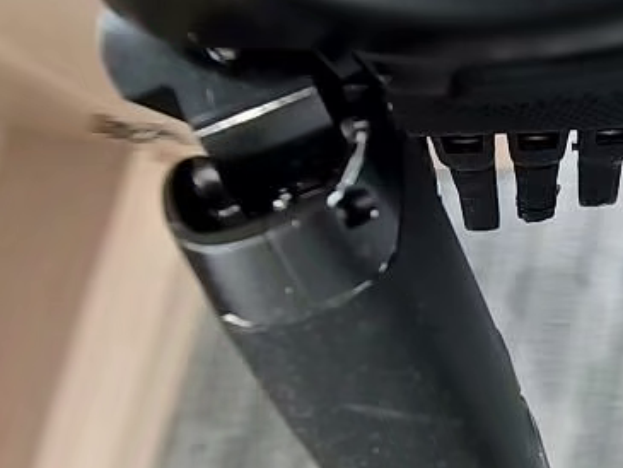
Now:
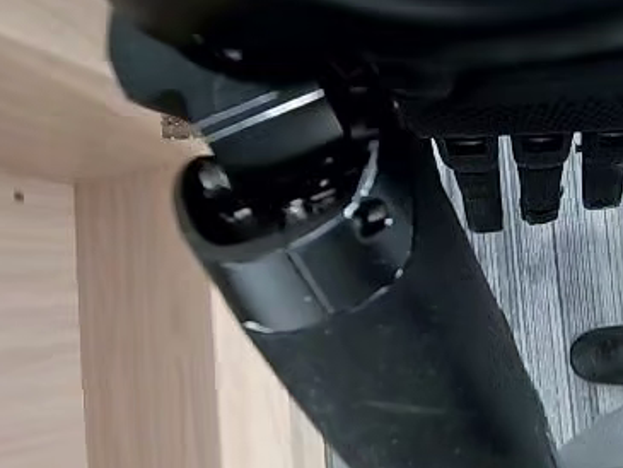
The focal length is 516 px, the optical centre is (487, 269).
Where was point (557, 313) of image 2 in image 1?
hidden
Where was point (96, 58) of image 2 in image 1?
[31, 65]
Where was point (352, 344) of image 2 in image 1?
on the gripper
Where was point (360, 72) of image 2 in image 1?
on the gripper
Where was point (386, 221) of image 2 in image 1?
on the gripper
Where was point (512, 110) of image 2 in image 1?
on the gripper
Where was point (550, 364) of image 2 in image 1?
hidden
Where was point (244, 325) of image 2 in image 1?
on the gripper
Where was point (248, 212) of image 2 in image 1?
on the gripper
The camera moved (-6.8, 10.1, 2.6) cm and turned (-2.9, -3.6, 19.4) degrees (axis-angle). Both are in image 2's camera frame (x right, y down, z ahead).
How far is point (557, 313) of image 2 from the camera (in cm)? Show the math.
Same point in image 1: hidden, so can't triangulate
Estimated depth ~ 60.6 cm
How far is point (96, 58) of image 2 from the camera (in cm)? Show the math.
Same point in image 1: (31, 65)
Lens distortion: small
Without the rotation = (31, 65) rotated by (2.9, 3.6, -19.4) degrees = (37, 199)
Shift in y = 199 - 58 = 141 px
Pixels from centre = 199 - 269 = -70 px
Depth = (focal length * move down - pixels from centre * move ahead) / shift = (516 * 10.1 - (-70) * 2.6) / 141 = (5211.6 - (-182)) / 141 = 5393.6 / 141 = 38.3 cm
